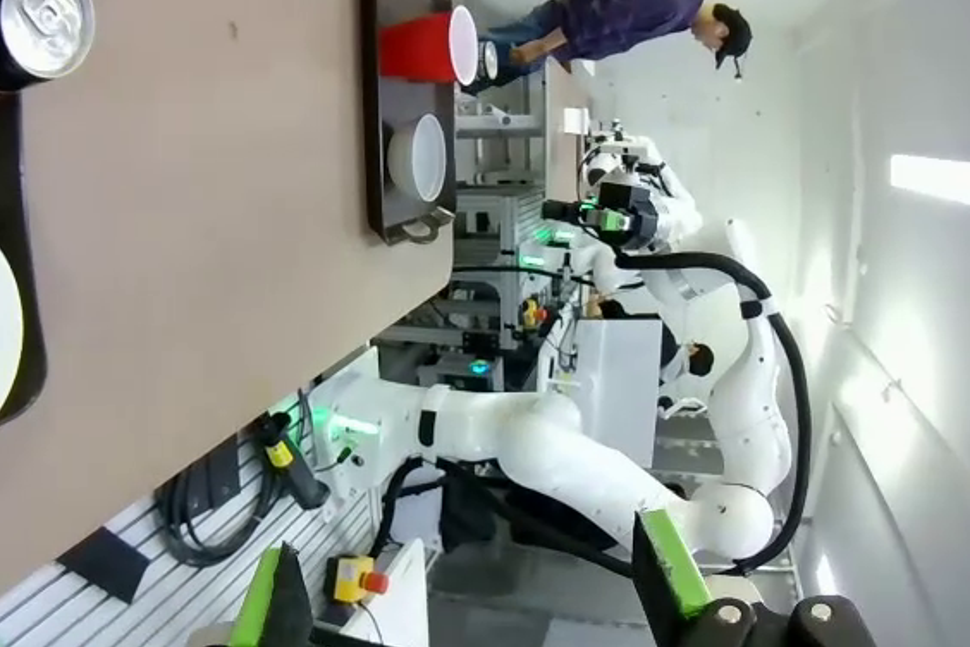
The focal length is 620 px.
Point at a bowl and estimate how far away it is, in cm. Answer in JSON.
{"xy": [415, 154], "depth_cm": 75.8}
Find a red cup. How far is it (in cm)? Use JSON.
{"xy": [434, 47], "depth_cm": 72.9}
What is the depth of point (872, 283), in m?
2.669
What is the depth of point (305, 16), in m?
0.587
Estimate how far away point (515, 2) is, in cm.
317.8
